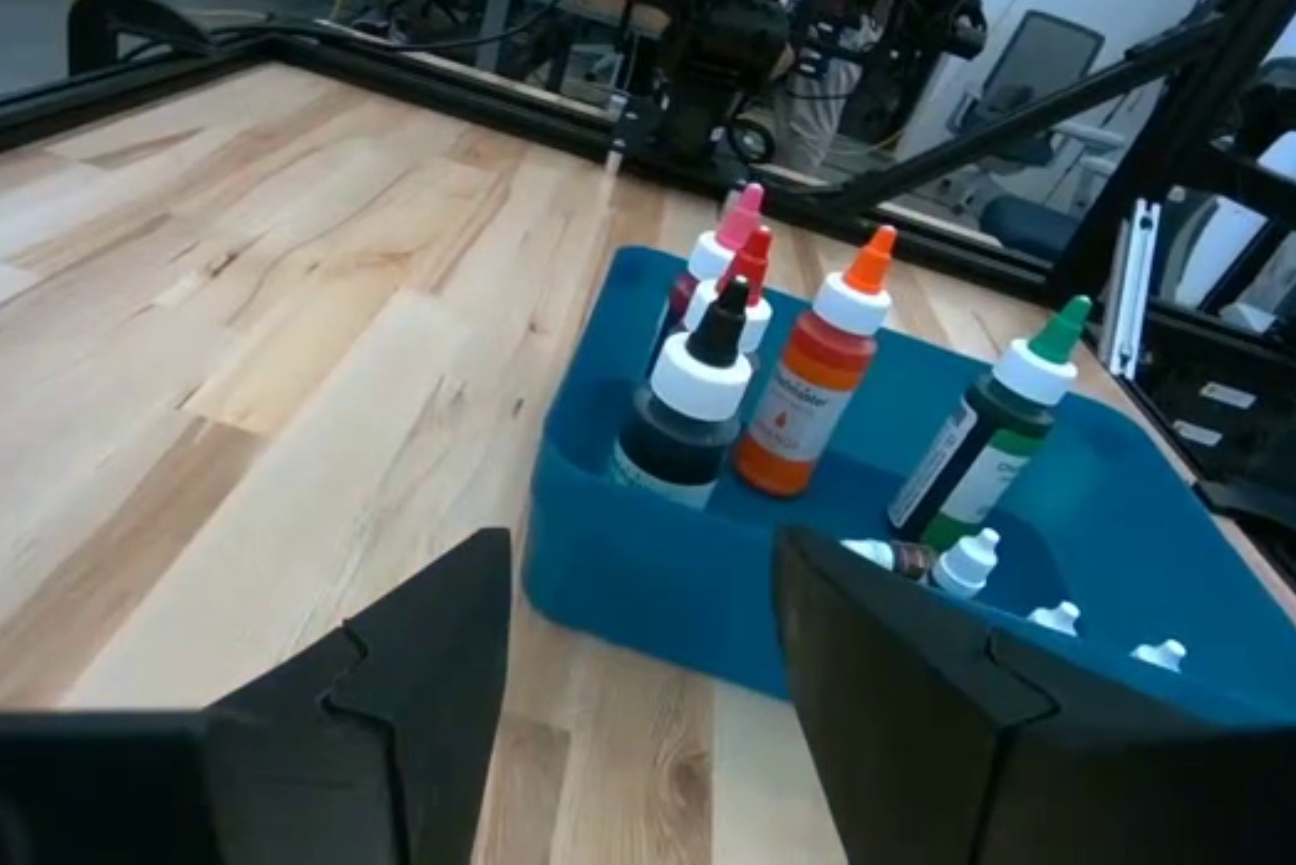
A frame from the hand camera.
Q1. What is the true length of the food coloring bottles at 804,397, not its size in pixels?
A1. 122 mm

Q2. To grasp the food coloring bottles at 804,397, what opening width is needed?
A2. 33 mm

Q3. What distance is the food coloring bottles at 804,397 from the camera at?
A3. 329 mm

